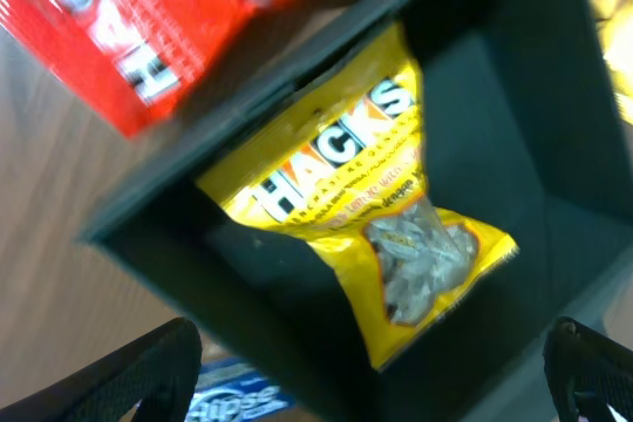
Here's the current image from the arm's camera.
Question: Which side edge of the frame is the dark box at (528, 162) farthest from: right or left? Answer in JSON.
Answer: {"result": "left"}

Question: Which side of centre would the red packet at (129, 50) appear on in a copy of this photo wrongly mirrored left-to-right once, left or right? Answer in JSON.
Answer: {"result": "right"}

